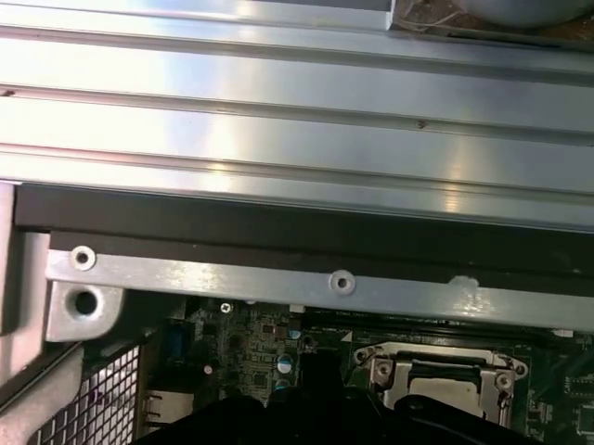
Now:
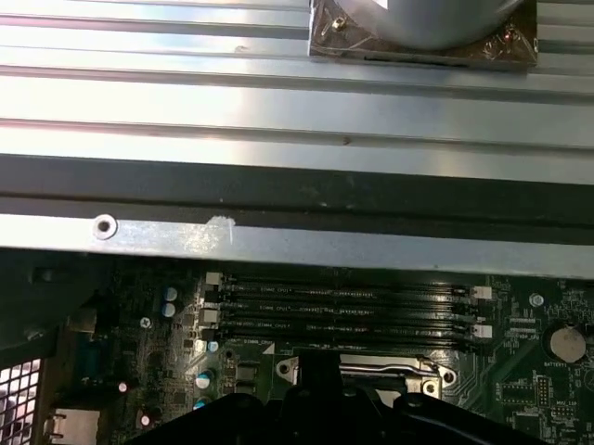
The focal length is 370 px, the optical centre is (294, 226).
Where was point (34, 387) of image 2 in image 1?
[135, 371]
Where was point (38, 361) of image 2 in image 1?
[137, 348]
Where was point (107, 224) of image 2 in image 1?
[345, 281]
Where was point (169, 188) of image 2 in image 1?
[413, 246]
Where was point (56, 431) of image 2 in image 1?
[153, 411]
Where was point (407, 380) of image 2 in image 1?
[482, 372]
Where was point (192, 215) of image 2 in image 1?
[431, 274]
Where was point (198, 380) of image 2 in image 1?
[280, 365]
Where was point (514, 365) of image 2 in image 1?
[584, 362]
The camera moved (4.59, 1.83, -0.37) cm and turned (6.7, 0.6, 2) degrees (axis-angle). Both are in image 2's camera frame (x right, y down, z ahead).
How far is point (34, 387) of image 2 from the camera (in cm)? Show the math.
In image 1: (135, 371)
Lens distortion: small
Corrected for the turn = (135, 371) rotated by (-6.7, -0.6, -2) degrees = (127, 430)
Shift in x = 127 - 34 = 93 px
Pixels from centre = 127 - 294 = -167 px
Depth = (focal length * move right - pixels from centre * move ahead) / shift = (370 * 4.59 - (-167) * (-0.37)) / 93 = (1698.3 - 61.79) / 93 = 1636.51 / 93 = 17.6 cm
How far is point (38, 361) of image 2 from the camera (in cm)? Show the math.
In image 1: (137, 348)
Lens distortion: small
Corrected for the turn = (137, 348) rotated by (-6.7, -0.6, -2) degrees = (130, 405)
Shift in x = 130 - 38 = 92 px
Pixels from centre = 130 - 294 = -164 px
Depth = (focal length * move right - pixels from centre * move ahead) / shift = (370 * 4.59 - (-164) * (-0.37)) / 92 = (1698.3 - 60.68) / 92 = 1637.62 / 92 = 17.8 cm
